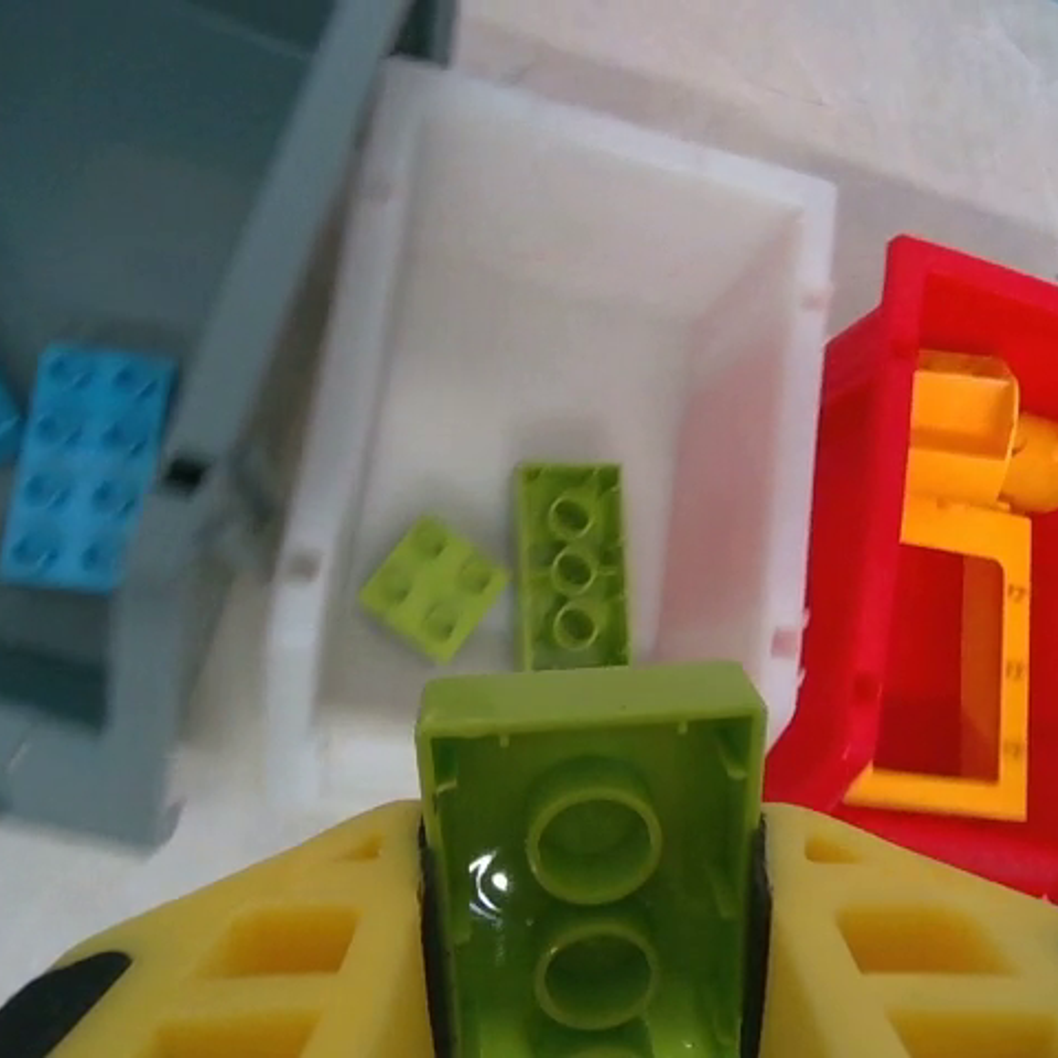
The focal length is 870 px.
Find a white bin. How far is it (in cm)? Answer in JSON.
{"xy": [574, 285], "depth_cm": 27.9}
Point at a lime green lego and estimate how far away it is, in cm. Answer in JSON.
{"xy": [589, 794], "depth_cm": 7.8}
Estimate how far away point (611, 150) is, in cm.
21.6
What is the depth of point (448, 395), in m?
0.271
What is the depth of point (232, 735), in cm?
24.5
